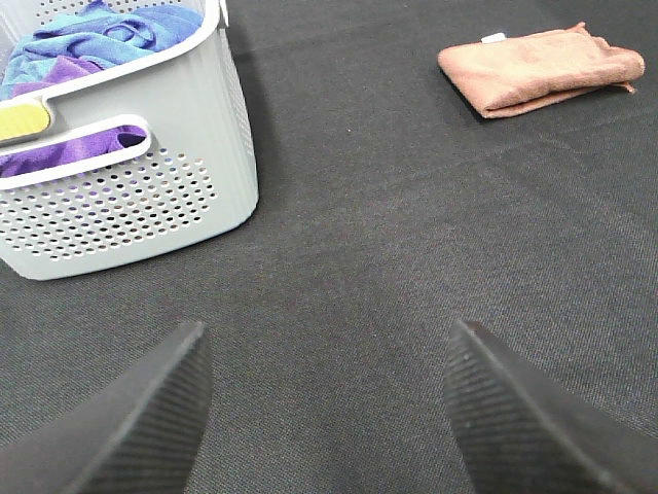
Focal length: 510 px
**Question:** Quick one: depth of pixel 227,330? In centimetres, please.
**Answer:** About 40.9 centimetres from the camera.

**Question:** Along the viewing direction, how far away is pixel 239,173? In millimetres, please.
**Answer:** I'd estimate 435 millimetres.

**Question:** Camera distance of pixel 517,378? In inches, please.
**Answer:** Estimated at 3.5 inches.

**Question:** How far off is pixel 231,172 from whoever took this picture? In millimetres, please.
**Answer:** 426 millimetres.

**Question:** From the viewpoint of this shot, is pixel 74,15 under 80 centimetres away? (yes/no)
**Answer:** yes

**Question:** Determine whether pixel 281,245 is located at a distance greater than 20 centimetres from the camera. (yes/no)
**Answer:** yes

